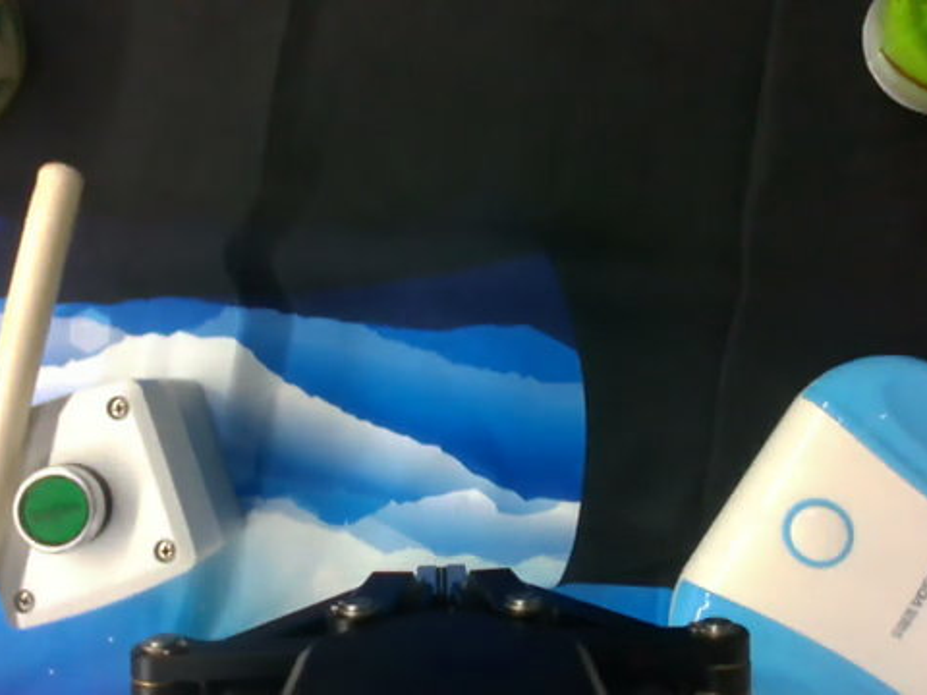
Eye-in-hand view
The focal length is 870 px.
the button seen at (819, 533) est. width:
0.025 m
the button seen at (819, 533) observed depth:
0.342 m
